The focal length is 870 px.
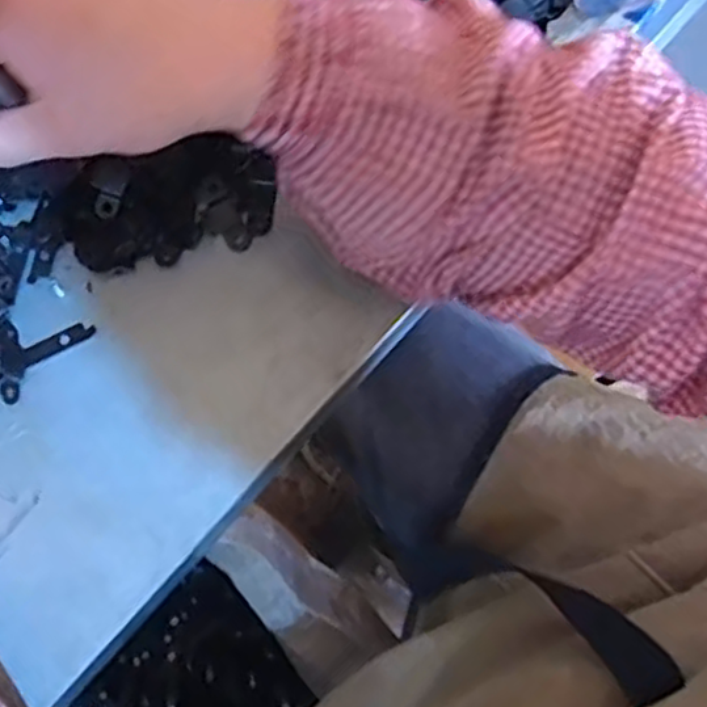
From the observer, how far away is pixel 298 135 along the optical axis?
0.296 meters

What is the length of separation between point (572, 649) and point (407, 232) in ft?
0.794

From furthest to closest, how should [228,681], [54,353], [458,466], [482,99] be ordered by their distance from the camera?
1. [228,681]
2. [458,466]
3. [54,353]
4. [482,99]

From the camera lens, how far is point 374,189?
0.297 m

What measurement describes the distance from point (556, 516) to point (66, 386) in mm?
298

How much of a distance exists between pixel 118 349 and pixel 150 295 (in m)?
0.027

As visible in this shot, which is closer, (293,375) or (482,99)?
(482,99)

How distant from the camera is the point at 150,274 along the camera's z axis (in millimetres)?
366

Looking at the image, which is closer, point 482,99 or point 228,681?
point 482,99

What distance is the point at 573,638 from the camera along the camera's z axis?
17.53 inches

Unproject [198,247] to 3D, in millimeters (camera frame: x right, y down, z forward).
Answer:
(-69, -47, 369)

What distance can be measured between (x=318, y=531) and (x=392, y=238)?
34.80 inches

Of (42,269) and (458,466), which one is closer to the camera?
(42,269)

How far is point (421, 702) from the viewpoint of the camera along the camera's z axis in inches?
19.96

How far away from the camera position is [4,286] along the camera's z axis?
1.170 feet

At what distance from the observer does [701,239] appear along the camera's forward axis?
1.021 ft

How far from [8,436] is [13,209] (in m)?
0.102

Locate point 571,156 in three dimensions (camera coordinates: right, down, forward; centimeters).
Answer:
(7.5, -7.1, 31.2)

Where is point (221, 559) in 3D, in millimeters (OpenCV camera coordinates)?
(-98, 145, 628)

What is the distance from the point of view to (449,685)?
0.501 metres

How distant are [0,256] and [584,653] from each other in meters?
0.326

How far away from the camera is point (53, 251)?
36.7 centimetres

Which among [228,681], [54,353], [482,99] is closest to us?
[482,99]
